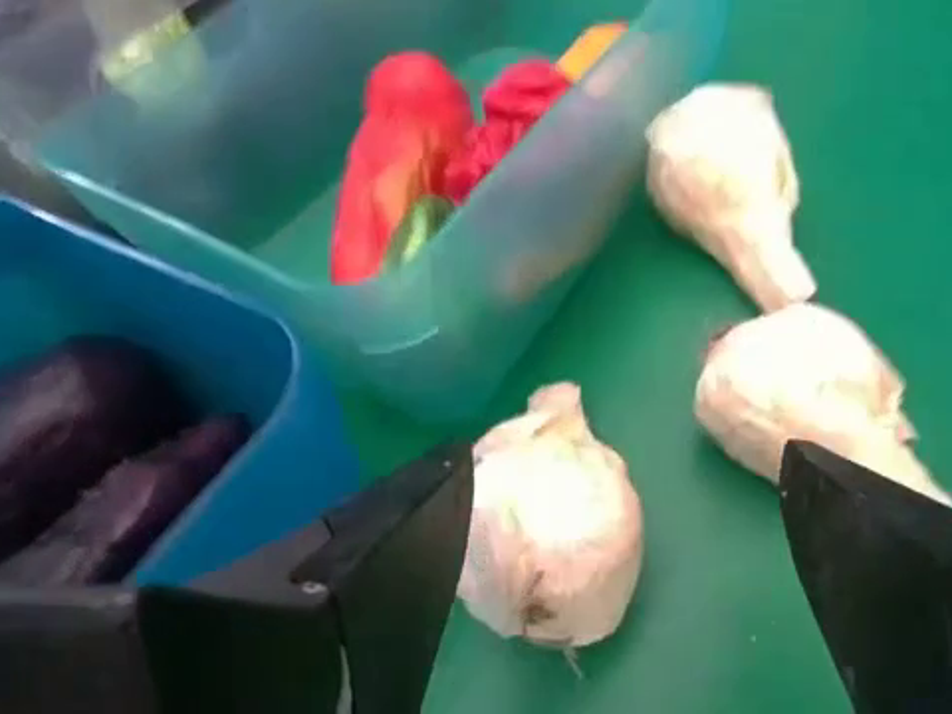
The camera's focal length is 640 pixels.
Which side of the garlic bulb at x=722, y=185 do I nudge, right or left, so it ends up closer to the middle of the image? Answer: right
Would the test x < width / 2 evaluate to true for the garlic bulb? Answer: no
